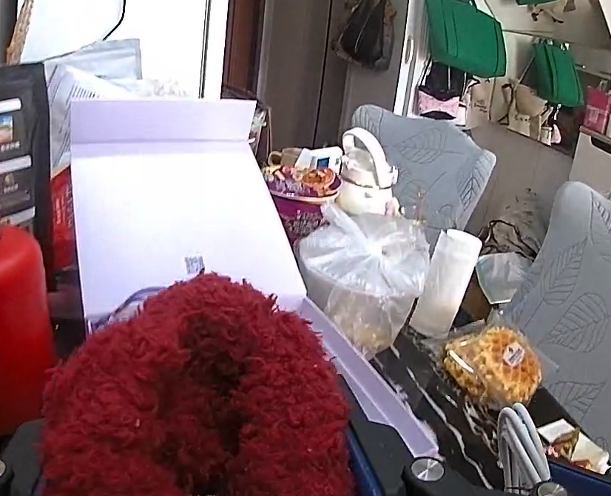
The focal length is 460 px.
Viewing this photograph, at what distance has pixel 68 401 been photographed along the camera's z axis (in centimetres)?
7.3

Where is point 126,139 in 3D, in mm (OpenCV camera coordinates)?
(-203, -129, 488)

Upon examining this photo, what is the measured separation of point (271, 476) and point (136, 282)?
35.2 centimetres

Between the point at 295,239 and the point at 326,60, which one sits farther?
the point at 326,60

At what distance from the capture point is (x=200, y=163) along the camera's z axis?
514 millimetres

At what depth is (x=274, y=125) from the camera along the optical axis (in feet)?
12.554

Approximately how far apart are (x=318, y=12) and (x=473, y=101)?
155.7cm

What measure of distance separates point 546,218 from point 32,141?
2.221m

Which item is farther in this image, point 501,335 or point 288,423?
point 501,335

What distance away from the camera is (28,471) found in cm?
6.5

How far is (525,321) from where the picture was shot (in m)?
0.751

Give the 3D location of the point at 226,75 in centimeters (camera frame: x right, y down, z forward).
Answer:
(-65.5, -155.5, 384.2)

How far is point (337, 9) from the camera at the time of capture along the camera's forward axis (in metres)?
2.949

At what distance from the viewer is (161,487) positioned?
68 mm

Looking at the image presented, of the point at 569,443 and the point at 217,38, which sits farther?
the point at 217,38

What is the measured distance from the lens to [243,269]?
45.4 cm

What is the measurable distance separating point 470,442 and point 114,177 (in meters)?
0.458
